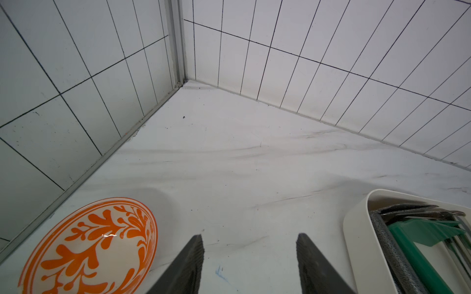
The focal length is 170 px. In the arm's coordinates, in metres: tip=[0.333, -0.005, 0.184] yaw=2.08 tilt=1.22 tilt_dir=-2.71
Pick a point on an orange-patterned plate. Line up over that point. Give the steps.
Orange-patterned plate: pixel (96, 247)
Spot straight below the gripper: (216, 278)
Error right in the image ~ -0.150 m
Error up in the image ~ 0.025 m
Image right, in the arm's axes = (cos(yaw), sin(yaw)) = (cos(2.08), sin(2.08)) = (-0.487, 0.873)
Image up, in the arm's axes = (-sin(yaw), cos(yaw)) = (-0.873, -0.487)
Move = error right * image right + error up * image up = -0.150 * (-0.487, 0.873) + 0.025 * (-0.873, -0.487) = (0.051, -0.143) m
Target = tip + move = (0.333, -0.005) + (0.051, -0.143) = (0.384, -0.148) m
Length of the move = sqrt(0.051**2 + (-0.143)**2) = 0.152 m
Lined up to begin with (within 0.02 m)? 0.152 >= 0.02, so no
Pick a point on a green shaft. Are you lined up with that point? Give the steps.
Green shaft: pixel (412, 257)
Spot straight below the gripper: (216, 278)
Error right in the image ~ 0.270 m
Error up in the image ~ 0.022 m
Image right, in the arm's axes = (cos(yaw), sin(yaw)) = (cos(2.08), sin(2.08)) = (-0.487, 0.873)
Image up, in the arm's axes = (-sin(yaw), cos(yaw)) = (-0.873, -0.487)
Move = error right * image right + error up * image up = 0.270 * (-0.487, 0.873) + 0.022 * (-0.873, -0.487) = (-0.151, 0.225) m
Target = tip + move = (0.333, -0.005) + (-0.151, 0.225) = (0.182, 0.220) m
Length of the move = sqrt((-0.151)**2 + 0.225**2) = 0.271 m
Lined up (within 0.02 m)? 0.271 >= 0.02, so no
